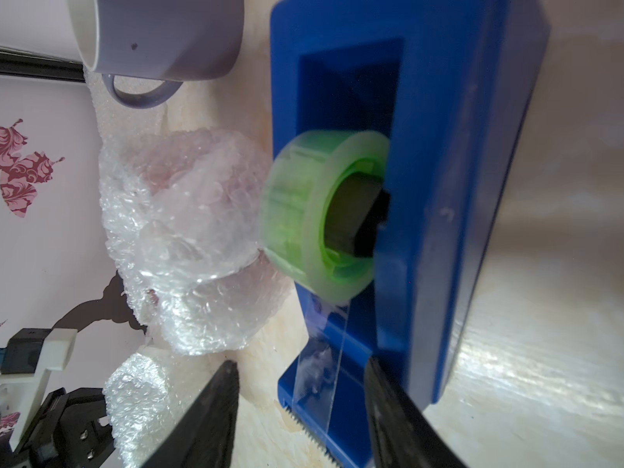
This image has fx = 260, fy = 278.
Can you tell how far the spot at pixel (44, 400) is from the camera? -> The depth of the spot at pixel (44, 400) is 0.286 m.
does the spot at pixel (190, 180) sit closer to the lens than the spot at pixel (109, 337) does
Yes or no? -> Yes
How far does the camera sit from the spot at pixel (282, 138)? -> The distance from the camera to the spot at pixel (282, 138) is 0.090 m.
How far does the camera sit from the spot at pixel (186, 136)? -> The z-distance from the camera to the spot at pixel (186, 136) is 0.123 m.
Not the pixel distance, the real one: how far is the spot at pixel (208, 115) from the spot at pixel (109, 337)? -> The real-world distance between the spot at pixel (208, 115) and the spot at pixel (109, 337) is approximately 0.676 m.
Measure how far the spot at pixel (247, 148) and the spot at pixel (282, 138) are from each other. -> The segment joining the spot at pixel (247, 148) and the spot at pixel (282, 138) has a length of 0.030 m.
